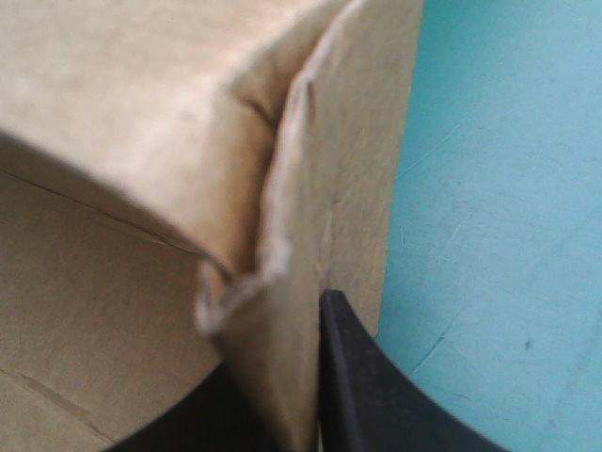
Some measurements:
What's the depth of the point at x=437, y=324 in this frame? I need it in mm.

213 millimeters

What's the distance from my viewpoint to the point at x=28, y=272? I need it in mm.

216 millimeters

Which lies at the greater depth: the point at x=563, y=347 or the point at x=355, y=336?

the point at x=563, y=347

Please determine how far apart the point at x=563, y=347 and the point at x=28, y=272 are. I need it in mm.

239 millimeters

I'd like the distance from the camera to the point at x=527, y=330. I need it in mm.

204 millimeters

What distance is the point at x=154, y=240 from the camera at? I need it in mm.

207 millimeters

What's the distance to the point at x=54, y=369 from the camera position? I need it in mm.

211 millimeters

